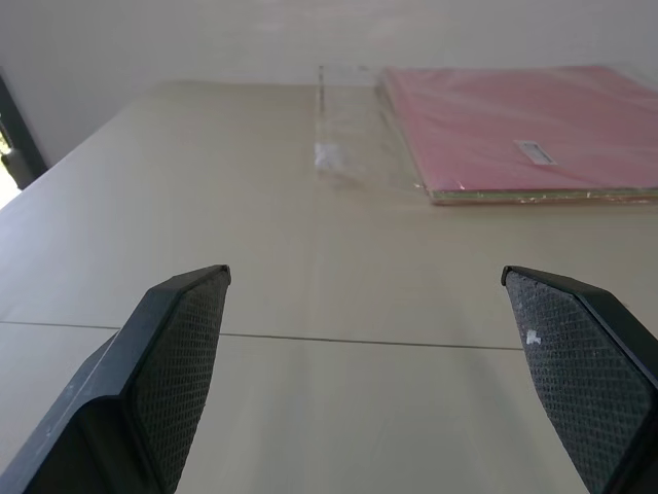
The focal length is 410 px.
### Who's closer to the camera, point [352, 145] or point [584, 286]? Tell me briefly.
Comparing point [352, 145] and point [584, 286], the smaller distance from the camera belongs to point [584, 286].

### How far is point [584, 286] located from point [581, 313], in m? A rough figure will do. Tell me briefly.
The distance separating point [584, 286] and point [581, 313] is roughly 0.01 metres.

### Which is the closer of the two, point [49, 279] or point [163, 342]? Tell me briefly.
Between point [49, 279] and point [163, 342], the one that comes first in depth is point [163, 342].

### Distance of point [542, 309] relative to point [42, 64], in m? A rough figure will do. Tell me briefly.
The distance from point [42, 64] to point [542, 309] is 0.99 metres.

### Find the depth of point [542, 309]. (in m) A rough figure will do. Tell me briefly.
The estimated depth of point [542, 309] from the camera is 0.08 metres.

